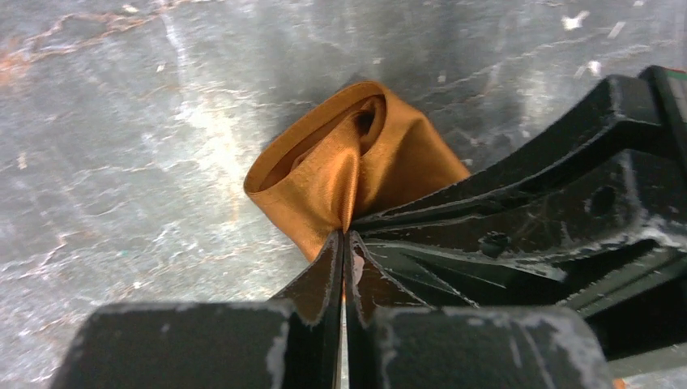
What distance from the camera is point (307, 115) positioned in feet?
0.493

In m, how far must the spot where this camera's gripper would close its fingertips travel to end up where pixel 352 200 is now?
0.019

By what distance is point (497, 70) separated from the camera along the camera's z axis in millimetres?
158

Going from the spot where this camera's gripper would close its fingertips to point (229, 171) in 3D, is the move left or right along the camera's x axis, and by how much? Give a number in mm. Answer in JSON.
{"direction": "left", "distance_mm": 52}

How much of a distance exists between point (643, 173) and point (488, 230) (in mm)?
45

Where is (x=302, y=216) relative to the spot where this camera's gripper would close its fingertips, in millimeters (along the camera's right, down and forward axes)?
(-17, -10, -7)

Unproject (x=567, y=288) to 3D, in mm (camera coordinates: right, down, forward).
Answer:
(63, 26, 99)

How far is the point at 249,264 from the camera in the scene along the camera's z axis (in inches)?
7.00

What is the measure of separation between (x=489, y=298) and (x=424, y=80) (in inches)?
3.73

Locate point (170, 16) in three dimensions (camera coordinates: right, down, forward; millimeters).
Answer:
(-68, -68, 132)

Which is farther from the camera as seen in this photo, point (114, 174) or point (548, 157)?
point (114, 174)

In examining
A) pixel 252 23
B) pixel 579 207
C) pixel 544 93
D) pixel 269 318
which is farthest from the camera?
pixel 544 93

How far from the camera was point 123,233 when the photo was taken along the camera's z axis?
162 millimetres

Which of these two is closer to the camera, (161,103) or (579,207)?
(579,207)

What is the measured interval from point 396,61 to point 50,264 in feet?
0.606

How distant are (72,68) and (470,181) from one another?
159mm

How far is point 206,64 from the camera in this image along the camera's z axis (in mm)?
140

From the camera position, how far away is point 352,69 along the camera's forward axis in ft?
0.490

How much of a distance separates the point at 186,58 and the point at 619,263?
0.157 meters

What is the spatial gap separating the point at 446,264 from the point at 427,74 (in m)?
0.083

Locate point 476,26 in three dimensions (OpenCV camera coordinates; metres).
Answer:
(0.055, -0.073, 0.150)

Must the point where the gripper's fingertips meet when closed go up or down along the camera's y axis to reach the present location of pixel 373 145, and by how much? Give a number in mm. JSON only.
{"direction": "up", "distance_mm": 38}

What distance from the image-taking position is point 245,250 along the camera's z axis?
0.572ft

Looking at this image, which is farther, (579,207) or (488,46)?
(488,46)

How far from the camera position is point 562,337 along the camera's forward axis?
0.103ft

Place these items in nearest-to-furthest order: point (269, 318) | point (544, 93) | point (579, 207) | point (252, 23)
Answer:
point (269, 318) < point (579, 207) < point (252, 23) < point (544, 93)

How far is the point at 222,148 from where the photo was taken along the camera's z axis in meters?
0.154
